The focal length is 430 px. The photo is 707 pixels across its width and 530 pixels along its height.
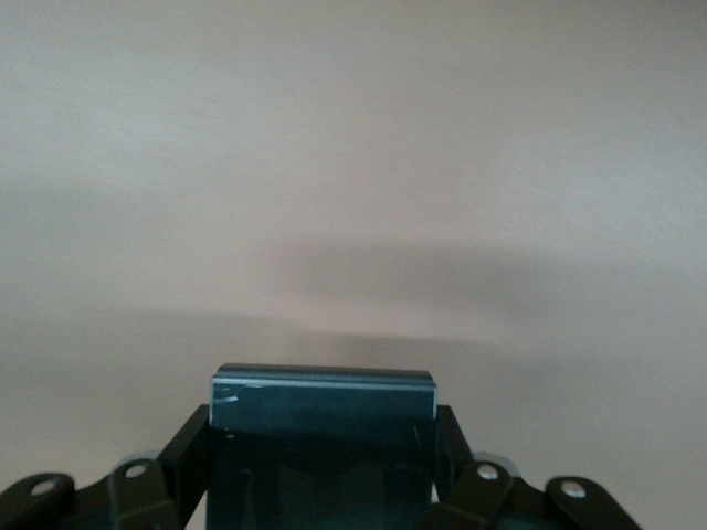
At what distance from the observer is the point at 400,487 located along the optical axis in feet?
0.47

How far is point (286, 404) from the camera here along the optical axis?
14.1cm

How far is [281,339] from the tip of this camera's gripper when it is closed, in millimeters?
83

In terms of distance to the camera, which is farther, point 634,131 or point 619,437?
point 619,437

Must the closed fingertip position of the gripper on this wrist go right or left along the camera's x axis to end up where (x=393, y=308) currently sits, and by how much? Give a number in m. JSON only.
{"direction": "right", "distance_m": 0.032}

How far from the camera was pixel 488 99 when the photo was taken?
0.23 meters

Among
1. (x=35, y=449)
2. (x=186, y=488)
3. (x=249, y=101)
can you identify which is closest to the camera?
(x=186, y=488)

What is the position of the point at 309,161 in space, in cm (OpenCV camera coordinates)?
(-2.4, -5.5, 22.5)

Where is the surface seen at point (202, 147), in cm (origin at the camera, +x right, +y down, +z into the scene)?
(-8.0, -6.2, 22.2)

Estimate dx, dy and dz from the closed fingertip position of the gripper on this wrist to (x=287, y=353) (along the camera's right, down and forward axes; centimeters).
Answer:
(-2.8, -1.1, 7.6)

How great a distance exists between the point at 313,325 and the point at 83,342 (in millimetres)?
127

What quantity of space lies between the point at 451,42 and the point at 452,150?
5.5 cm

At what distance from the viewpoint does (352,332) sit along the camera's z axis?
240 millimetres

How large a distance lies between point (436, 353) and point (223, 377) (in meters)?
0.14

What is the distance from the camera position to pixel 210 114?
0.22 m

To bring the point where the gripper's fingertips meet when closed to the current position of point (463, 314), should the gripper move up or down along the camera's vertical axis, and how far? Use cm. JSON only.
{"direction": "up", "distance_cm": 3.3}

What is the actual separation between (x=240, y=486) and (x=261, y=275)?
0.12 metres

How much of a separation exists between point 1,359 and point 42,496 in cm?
18.2

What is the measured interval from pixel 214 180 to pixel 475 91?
145 mm

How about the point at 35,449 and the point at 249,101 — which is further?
the point at 35,449

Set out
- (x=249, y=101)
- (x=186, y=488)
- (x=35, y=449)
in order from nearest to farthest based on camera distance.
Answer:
(x=186, y=488) < (x=249, y=101) < (x=35, y=449)

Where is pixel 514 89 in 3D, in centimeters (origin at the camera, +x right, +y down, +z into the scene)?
(8.3, -9.4, 22.4)

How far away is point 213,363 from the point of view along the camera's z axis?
0.784 ft

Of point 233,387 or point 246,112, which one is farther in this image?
point 246,112

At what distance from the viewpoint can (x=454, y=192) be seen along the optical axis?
0.758 ft

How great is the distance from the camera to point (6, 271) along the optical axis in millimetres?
226

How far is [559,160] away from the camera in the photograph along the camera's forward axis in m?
0.23
